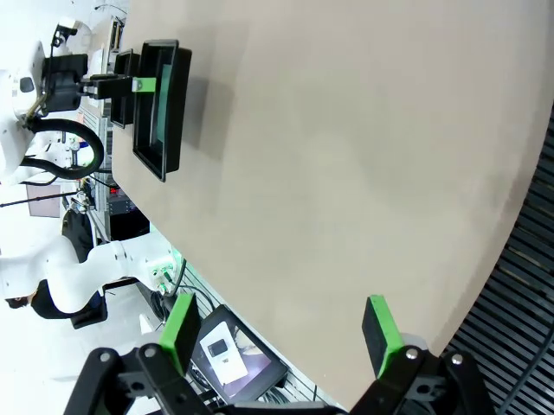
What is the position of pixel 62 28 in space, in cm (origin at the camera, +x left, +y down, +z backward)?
(30.1, -26.2, -30.2)

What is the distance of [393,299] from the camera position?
0.846ft

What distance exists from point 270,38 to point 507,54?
0.25 m

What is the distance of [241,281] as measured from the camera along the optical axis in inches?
16.60

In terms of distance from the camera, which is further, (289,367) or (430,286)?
(289,367)

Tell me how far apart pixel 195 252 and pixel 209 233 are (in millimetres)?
64

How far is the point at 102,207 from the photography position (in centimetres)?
176.1

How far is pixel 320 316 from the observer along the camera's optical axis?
32.5 centimetres

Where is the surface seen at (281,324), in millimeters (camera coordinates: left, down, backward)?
(-7, 138, -373)

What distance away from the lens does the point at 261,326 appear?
1.328 feet

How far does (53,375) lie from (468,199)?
8.932 ft

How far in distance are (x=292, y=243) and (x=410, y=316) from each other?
0.15 metres

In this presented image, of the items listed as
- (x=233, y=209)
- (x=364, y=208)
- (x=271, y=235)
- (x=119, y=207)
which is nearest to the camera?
(x=364, y=208)

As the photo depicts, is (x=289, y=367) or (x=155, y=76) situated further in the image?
(x=289, y=367)

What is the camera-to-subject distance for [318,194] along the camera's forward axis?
12.00 inches

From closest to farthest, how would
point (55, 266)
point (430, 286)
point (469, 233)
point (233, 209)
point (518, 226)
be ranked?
point (518, 226)
point (469, 233)
point (430, 286)
point (233, 209)
point (55, 266)

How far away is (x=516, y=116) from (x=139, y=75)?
489 mm

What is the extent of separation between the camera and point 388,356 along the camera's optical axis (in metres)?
0.09

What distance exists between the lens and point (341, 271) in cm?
29.7

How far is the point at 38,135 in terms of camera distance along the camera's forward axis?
1905 millimetres

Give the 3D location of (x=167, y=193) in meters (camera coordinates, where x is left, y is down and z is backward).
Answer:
(0.206, -0.041, -0.561)

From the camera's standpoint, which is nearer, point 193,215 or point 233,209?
point 233,209

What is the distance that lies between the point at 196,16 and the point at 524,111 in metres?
0.47
